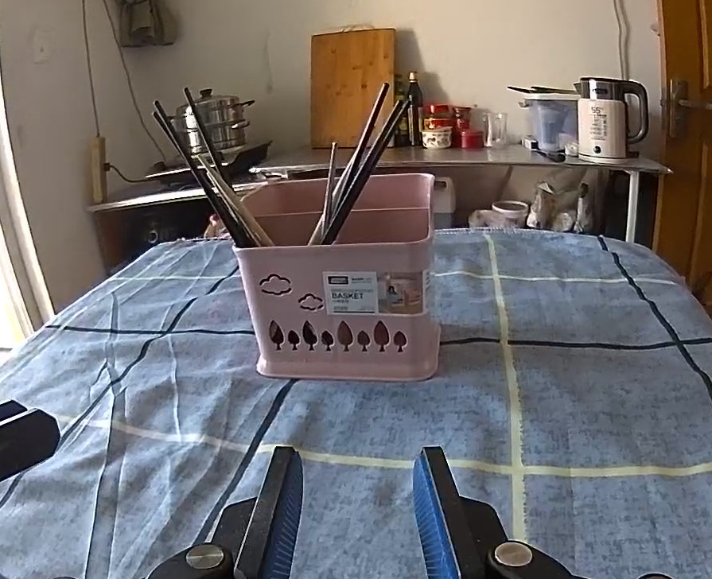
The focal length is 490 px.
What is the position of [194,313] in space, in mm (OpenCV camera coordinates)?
(-174, 24, 509)

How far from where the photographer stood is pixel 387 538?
228mm

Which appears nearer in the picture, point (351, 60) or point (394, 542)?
point (394, 542)

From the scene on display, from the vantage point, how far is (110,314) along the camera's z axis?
0.54 meters

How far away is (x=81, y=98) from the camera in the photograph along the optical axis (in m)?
1.43

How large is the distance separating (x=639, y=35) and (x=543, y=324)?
5.235 ft

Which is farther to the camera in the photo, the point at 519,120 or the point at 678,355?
the point at 519,120

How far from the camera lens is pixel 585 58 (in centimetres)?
145.8

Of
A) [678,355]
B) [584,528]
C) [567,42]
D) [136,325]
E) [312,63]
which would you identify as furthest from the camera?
[312,63]

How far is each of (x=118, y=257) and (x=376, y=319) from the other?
1.61m

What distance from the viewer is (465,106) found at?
1631 mm

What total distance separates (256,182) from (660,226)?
4.050 ft

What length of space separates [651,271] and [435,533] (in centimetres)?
56.8

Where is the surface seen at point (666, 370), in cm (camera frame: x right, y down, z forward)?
(24.8, 5.8, 33.1)

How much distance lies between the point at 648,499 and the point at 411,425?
161 mm

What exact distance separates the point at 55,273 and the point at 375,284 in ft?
4.84

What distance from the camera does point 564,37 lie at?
1.45 m

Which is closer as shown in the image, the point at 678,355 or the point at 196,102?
the point at 678,355

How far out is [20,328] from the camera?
1.44 metres

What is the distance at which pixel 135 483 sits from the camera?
0.28 metres

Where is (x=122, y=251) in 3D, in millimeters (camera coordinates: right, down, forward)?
(-881, -159, 1704)

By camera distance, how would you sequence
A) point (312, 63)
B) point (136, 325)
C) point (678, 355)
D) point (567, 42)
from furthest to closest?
point (312, 63), point (567, 42), point (136, 325), point (678, 355)

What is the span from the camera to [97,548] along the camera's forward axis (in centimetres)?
22.6
